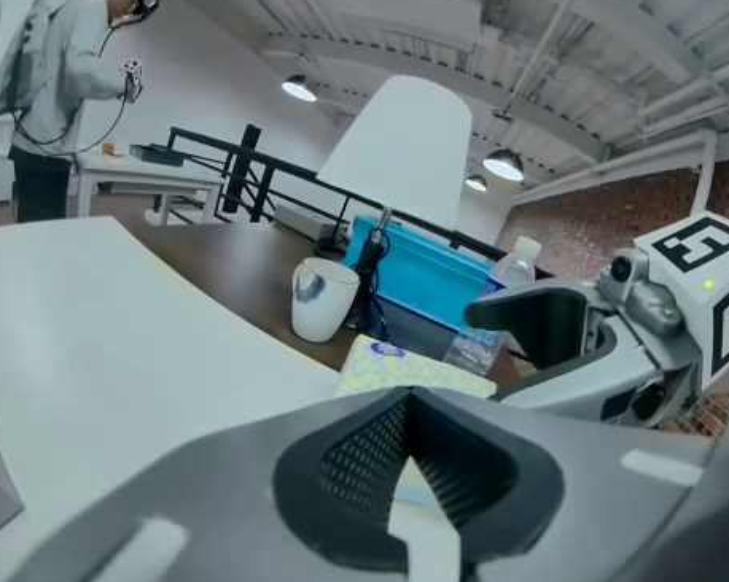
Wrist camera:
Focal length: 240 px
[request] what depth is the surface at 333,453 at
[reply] 2.3 in.
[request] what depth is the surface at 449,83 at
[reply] 90.4 in.
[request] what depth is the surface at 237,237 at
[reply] 22.3 in.
